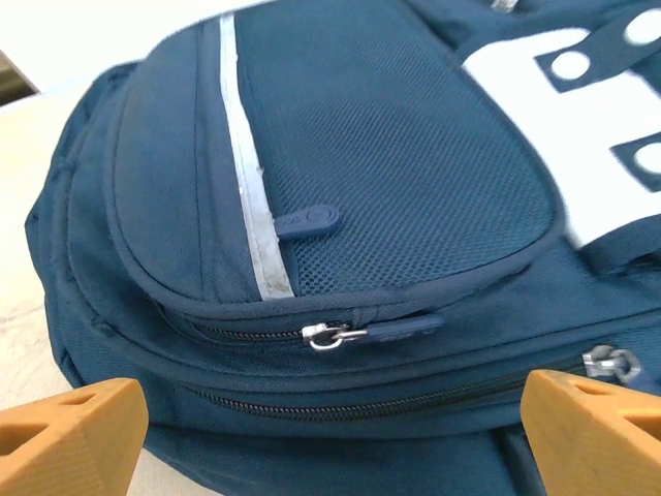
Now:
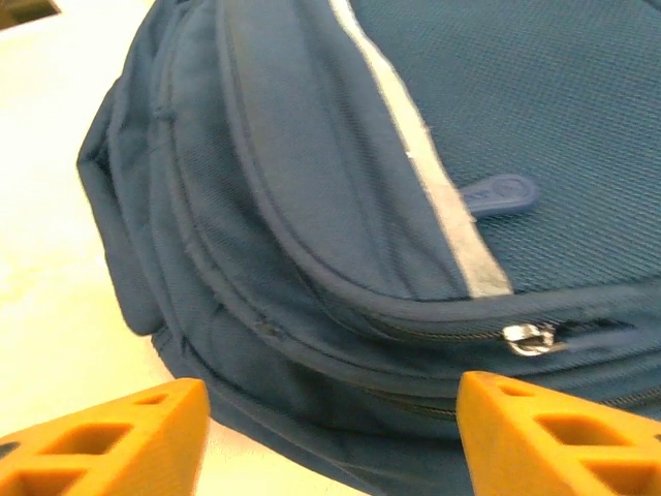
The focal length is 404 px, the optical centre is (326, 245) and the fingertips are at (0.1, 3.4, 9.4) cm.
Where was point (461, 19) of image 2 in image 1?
[324, 90]
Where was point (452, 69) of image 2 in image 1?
[307, 127]
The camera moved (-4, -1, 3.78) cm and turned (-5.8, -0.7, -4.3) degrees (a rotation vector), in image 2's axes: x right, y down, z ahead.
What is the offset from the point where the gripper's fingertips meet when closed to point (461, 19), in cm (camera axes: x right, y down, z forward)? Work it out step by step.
Same point in image 1: (324, 90)
Lens distortion: small
Without the rotation = (324, 90) rotated by (5.8, 0.7, 4.3) degrees = (343, 42)
Parallax in x = 343 - 461 = -118 px
Pixels from centre = 343 - 326 = 17 px
Depth = (focal length * move right - pixels from centre * move ahead) / parallax = (404 * (-4) - 17 * 3.78) / (-118) = (-1616 - 64.26) / (-118) = -1680.26 / (-118) = 14.2 cm
Right of the camera: about 4.8 cm
Down from the camera: about -8.1 cm
From the fingertips = (right, down, depth) - fingertips = (4.8, -8.1, 14.2) - (0.1, 3.4, 9.4) = (4.7, -11.5, 4.8) cm
Between the fingers? no
